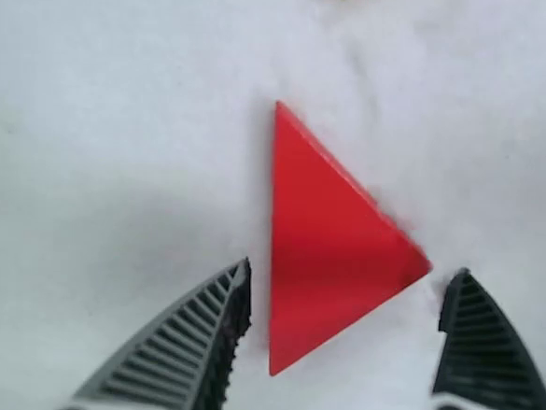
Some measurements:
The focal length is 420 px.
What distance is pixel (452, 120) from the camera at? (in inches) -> Maybe 4.4 in.
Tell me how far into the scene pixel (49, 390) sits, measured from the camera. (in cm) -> Roughly 16.2 cm from the viewpoint.
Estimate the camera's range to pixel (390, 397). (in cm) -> Close to 16.4 cm.
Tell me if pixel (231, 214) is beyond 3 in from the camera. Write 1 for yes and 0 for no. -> 1
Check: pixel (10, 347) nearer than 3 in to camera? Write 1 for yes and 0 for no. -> 0
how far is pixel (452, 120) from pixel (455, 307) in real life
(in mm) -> Roughly 48 mm.
